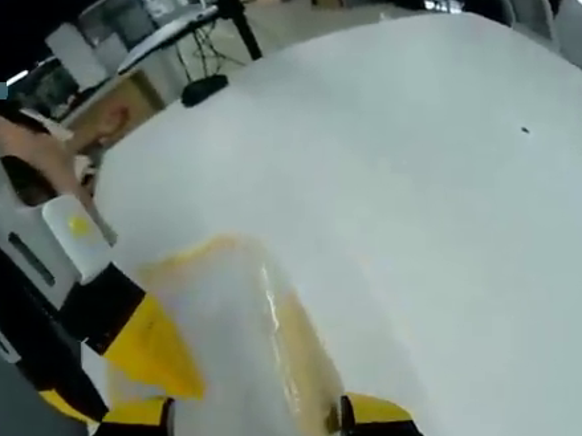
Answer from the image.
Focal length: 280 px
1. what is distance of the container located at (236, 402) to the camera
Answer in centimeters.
16.3 cm
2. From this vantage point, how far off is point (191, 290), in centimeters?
23.2 cm
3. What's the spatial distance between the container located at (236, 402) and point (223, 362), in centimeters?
3.3 cm
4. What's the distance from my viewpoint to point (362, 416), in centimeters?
7.0 cm
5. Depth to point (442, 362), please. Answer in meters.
0.146 m
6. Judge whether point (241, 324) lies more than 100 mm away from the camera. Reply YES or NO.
YES
